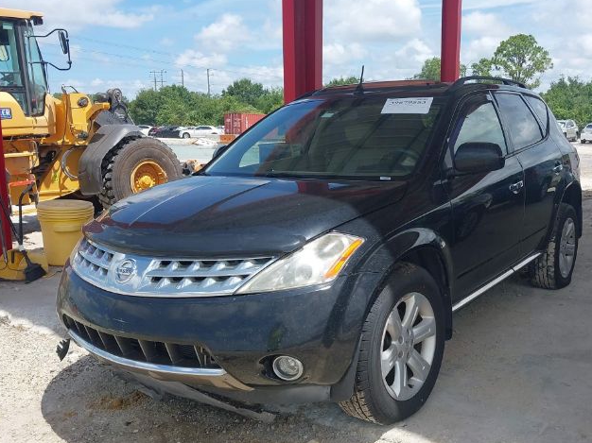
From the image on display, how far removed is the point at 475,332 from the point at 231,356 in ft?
7.55

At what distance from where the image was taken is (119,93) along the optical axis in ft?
32.7

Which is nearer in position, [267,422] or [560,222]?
[267,422]

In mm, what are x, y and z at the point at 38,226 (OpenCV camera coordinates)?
(-3913, 74, 9279)

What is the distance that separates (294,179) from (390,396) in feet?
4.21

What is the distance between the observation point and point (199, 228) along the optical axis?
8.74ft

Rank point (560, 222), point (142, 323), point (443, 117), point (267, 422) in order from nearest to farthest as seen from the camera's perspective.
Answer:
point (142, 323)
point (267, 422)
point (443, 117)
point (560, 222)

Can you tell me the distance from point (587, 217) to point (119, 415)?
7.71 m

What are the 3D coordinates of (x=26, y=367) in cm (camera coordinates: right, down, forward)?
(-170, 93, 384)

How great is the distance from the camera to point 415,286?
2837mm

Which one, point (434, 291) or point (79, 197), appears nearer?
point (434, 291)

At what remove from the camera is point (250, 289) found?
7.94 ft

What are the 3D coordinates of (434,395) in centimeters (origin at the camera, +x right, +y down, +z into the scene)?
(76, 95, 321)

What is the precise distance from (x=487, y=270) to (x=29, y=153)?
22.4 ft

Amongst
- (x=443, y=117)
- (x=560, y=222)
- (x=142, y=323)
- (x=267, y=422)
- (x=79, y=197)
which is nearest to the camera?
(x=142, y=323)

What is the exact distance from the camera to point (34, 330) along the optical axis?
4507 millimetres

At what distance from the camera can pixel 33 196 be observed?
8458 millimetres

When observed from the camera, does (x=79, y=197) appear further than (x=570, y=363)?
Yes

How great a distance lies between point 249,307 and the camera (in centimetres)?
240

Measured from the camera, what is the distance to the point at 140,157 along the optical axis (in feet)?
28.4

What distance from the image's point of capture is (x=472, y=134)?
3.63 metres

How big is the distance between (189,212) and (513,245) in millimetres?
2290

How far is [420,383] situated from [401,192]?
98 cm
